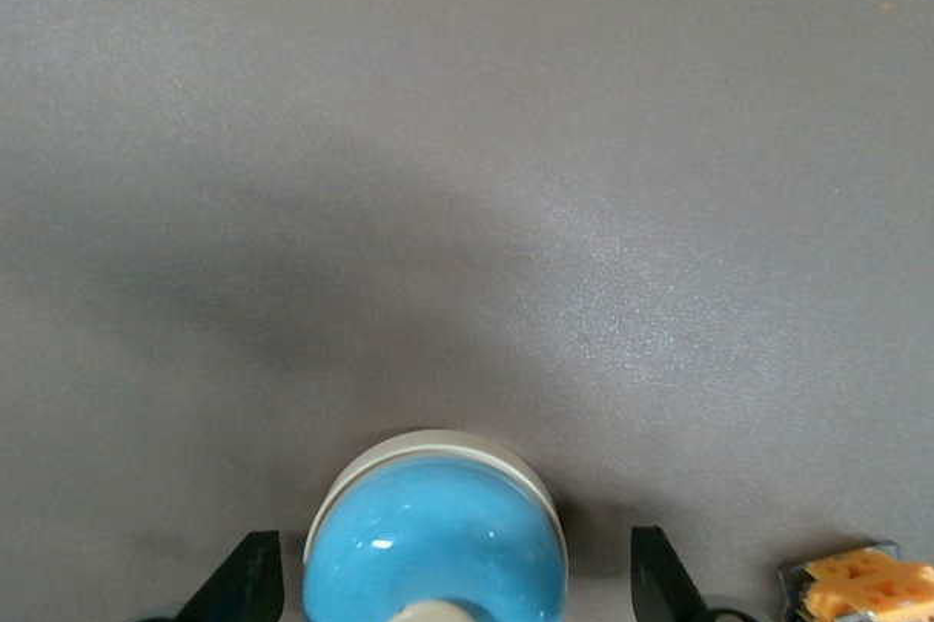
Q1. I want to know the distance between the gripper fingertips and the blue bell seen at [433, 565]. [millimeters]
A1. 48 mm.

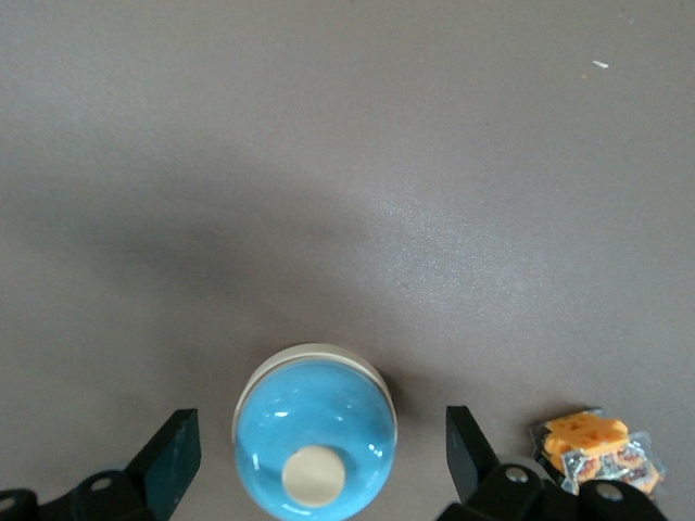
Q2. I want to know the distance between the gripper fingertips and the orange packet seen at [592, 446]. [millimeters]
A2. 99 mm.

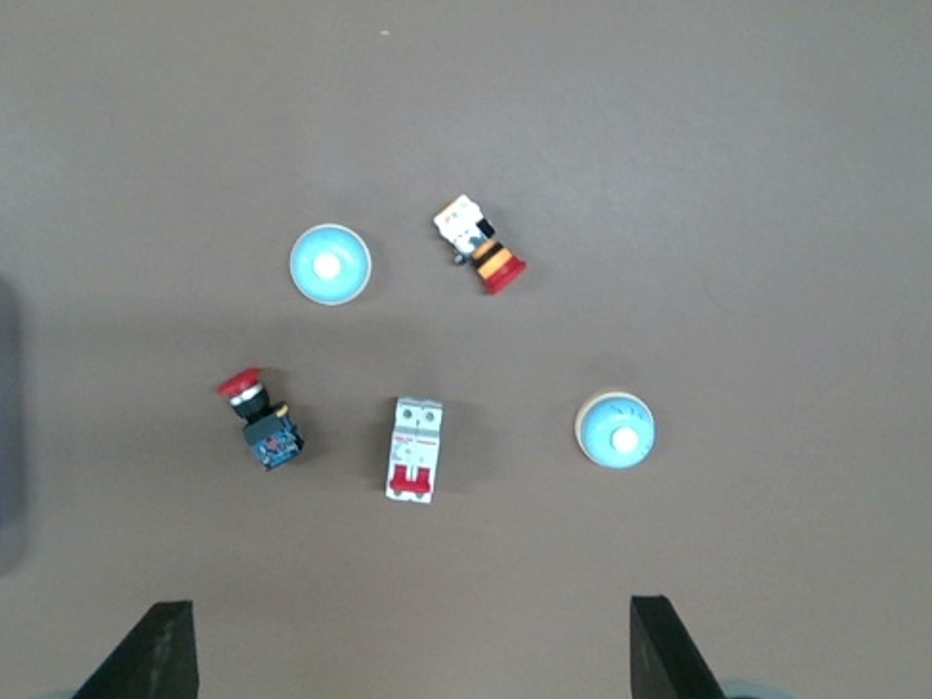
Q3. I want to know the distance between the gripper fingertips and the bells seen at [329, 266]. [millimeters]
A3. 422 mm.

